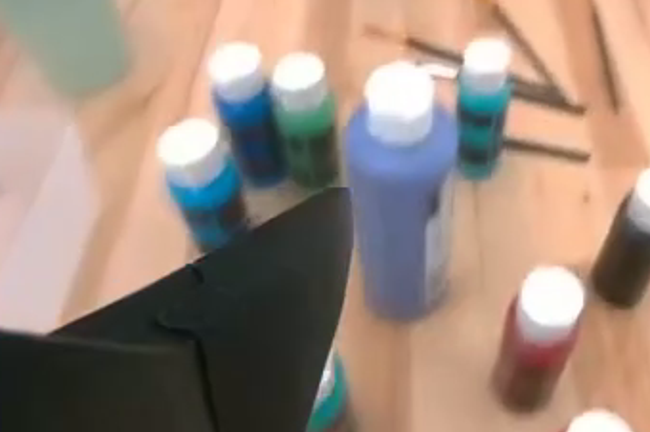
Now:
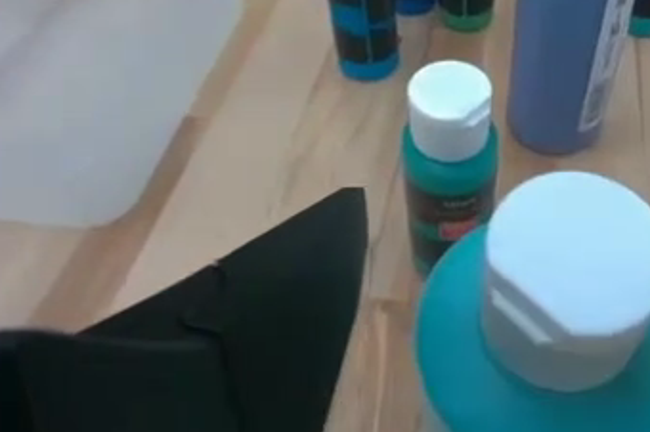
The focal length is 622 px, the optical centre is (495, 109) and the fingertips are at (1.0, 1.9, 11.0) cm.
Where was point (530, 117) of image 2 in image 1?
[384, 300]
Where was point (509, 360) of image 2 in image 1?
out of view
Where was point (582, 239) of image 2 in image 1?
out of view
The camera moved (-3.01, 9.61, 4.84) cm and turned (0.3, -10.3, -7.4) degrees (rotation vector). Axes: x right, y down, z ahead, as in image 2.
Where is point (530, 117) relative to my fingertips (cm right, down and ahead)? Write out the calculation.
In image 1: (384, 300)
Lens distortion: small
Without the rotation = (384, 300) rotated by (-0.3, 10.3, 7.4) degrees = (473, 291)
Shift in y = 291 - 117 = 174 px
Pixels from centre = 291 - 109 = 182 px
Depth = (focal length * move down - pixels from centre * move ahead) / shift = (622 * 9.61 - 182 * 4.84) / 174 = (5977.42 - 880.88) / 174 = 5096.54 / 174 = 29.3 cm
Right of the camera = (x - centre x) * depth / focal length = (530 - 495) * 29.3 / 622 = 1.6 cm
Down from the camera = (y - centre y) * depth / focal length = (117 - 109) * 29.3 / 622 = 0.4 cm
Offset = (right, down, depth) - fingertips = (1.6, 0.4, 29.3) - (1.0, 1.9, 11.0) = (0.6, -1.5, 18.3) cm
Between the fingers? no
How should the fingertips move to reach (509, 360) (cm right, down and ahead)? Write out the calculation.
In image 1: out of view, so can't triangulate
Depth by eye ~ 9.5 cm
Right of the camera = (x - centre x) * depth / focal length = (509 - 495) * 9.5 / 622 = 0.2 cm
Down from the camera = (y - centre y) * depth / focal length = (360 - 109) * 9.5 / 622 = 3.8 cm
Offset = (right, down, depth) - fingertips = (0.2, 3.8, 9.5) - (1.0, 1.9, 11.0) = (-0.8, 1.9, -1.5) cm
Between the fingers? maybe
